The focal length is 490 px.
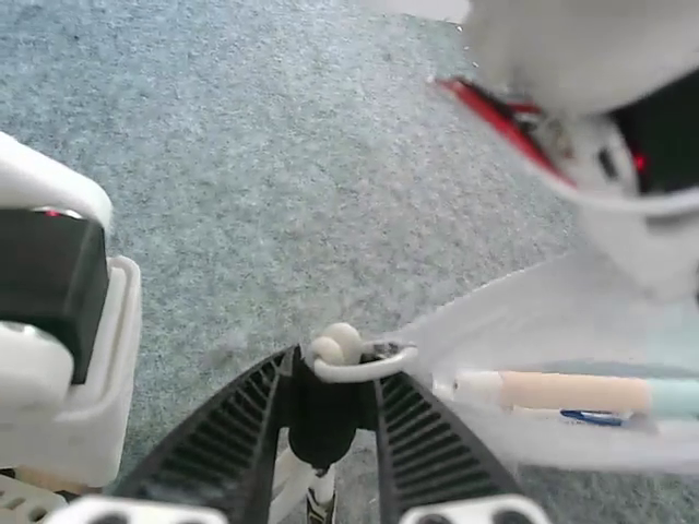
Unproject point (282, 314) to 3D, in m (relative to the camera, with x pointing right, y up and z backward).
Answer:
(-0.041, -0.028, -0.260)

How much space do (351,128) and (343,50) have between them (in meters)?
0.096

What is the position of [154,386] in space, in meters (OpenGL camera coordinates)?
(-0.092, -0.056, -0.222)

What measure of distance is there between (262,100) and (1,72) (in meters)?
0.157

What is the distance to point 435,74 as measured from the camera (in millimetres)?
439

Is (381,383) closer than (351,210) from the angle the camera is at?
Yes

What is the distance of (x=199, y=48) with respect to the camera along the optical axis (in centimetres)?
36.1

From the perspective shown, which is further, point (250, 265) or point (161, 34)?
point (161, 34)

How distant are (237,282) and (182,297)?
29 mm

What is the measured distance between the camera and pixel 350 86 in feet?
1.282

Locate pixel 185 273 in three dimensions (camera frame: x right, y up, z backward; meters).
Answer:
(-0.091, -0.006, -0.257)

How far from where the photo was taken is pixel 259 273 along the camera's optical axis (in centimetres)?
27.0

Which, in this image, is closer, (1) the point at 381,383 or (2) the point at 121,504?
(2) the point at 121,504

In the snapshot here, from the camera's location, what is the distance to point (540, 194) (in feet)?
1.273

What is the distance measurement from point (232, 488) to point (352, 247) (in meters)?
0.224

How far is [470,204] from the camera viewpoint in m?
0.355

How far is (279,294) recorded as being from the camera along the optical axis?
0.872ft

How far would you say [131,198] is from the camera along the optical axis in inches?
10.70

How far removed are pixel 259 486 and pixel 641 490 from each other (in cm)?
25.9

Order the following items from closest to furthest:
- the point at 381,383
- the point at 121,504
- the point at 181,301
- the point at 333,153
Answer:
the point at 121,504
the point at 381,383
the point at 181,301
the point at 333,153

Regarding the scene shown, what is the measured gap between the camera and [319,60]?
398 mm

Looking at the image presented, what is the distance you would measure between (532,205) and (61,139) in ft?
1.043

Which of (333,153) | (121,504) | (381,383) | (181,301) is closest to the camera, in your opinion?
(121,504)
